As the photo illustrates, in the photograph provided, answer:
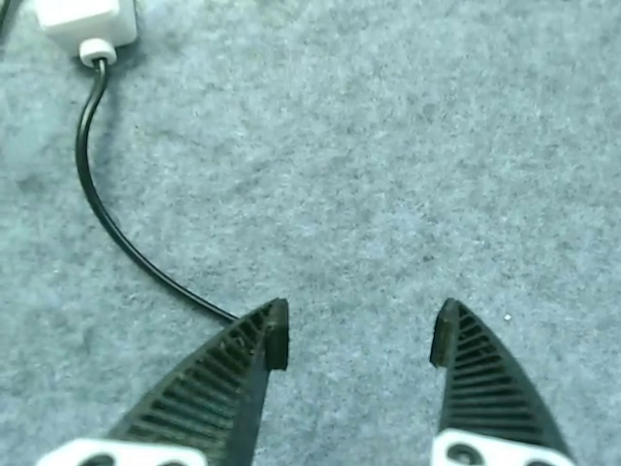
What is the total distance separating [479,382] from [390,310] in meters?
0.06

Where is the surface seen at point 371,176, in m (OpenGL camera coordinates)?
(0.018, 0.021, -0.160)

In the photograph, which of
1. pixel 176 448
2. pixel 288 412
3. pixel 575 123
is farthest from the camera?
pixel 575 123

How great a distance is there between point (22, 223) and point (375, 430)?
13.9 centimetres

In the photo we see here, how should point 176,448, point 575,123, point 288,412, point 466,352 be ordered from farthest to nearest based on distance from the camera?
1. point 575,123
2. point 288,412
3. point 466,352
4. point 176,448

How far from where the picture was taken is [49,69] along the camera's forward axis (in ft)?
0.53

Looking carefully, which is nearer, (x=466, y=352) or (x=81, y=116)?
(x=466, y=352)

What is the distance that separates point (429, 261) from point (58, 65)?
0.15 meters

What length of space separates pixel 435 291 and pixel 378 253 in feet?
0.08

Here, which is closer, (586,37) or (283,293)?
(283,293)

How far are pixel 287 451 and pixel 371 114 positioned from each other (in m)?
0.12

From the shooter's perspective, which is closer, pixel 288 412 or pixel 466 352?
pixel 466 352

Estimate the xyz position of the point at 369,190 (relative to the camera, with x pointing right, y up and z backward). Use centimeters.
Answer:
(1.8, 1.6, -15.9)

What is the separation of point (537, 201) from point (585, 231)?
0.02 m

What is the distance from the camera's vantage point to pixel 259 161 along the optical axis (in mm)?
159

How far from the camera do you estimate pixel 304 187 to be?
0.518 feet

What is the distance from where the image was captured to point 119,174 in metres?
0.16

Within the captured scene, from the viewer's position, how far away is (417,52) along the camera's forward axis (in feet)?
0.56

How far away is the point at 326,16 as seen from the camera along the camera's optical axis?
0.561ft

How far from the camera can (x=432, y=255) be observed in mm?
155

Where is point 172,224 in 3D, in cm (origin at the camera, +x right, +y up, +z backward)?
(-5.2, 0.3, -15.3)

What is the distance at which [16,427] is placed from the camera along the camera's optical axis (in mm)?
140

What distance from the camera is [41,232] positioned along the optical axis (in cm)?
15.1
